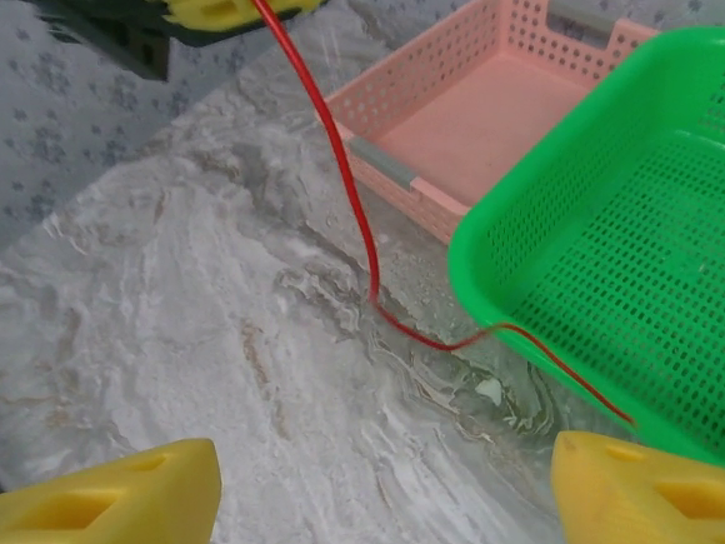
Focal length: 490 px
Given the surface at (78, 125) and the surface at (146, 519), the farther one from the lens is the surface at (78, 125).
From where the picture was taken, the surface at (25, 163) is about 24in away.
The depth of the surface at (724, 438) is 13in.
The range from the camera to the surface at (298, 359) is 17in.
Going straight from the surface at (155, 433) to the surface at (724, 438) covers 17in.
